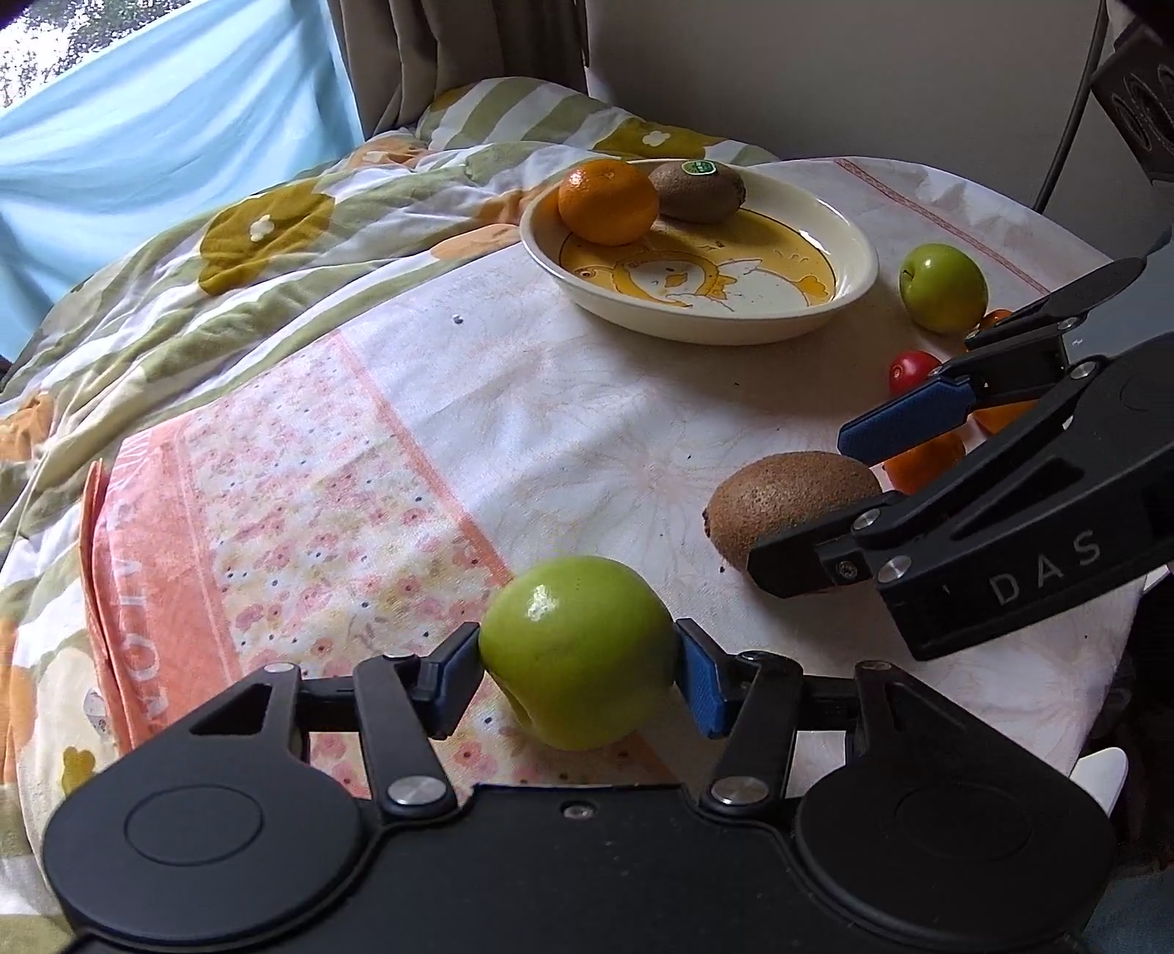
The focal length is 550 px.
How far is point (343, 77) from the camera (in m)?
0.923
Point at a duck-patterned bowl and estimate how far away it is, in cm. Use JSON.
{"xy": [734, 335], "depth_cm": 22.7}
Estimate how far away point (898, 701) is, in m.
0.084
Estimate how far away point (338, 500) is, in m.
0.216
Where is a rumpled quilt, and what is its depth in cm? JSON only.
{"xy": [221, 257], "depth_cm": 68.7}
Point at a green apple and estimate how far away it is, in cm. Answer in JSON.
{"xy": [580, 646], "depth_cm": 12.1}
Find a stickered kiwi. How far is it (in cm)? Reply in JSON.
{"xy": [698, 191], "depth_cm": 29.0}
